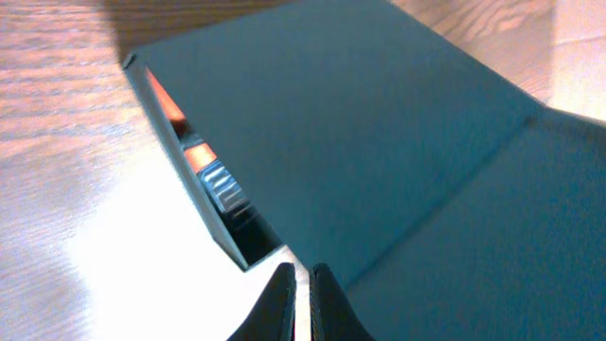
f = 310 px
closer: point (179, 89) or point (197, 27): point (179, 89)
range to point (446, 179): 17.6 cm
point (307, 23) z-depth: 24.8 cm
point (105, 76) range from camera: 24.3 cm
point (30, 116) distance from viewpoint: 22.1 cm
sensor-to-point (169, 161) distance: 27.9 cm
